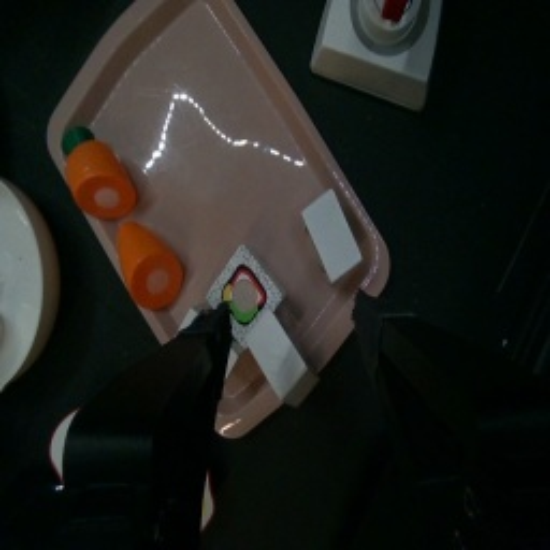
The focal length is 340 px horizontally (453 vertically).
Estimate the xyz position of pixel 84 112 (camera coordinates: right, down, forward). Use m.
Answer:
(-0.139, -0.087, 0.243)

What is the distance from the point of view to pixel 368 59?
0.210m

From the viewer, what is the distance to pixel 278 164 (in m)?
0.235

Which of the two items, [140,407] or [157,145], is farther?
[157,145]

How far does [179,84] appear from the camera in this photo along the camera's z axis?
0.242 metres

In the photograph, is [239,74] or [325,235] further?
[239,74]

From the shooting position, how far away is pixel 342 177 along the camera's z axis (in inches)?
8.58

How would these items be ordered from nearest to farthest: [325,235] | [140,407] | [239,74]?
[140,407], [325,235], [239,74]

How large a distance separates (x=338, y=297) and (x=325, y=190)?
5.6cm

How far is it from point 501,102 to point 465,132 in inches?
1.09

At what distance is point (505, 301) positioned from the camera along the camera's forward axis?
0.728ft

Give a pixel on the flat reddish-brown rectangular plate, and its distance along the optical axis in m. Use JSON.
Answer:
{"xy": [233, 151], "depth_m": 0.238}

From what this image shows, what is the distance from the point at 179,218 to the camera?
24.1 cm

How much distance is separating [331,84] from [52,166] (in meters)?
0.211

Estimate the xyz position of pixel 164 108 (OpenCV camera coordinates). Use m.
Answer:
(-0.081, -0.089, 0.243)

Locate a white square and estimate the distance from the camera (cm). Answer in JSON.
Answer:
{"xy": [329, 228], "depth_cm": 19.5}

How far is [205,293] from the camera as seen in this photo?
0.239 metres

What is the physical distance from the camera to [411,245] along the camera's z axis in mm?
228

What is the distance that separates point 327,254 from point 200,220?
0.097 meters
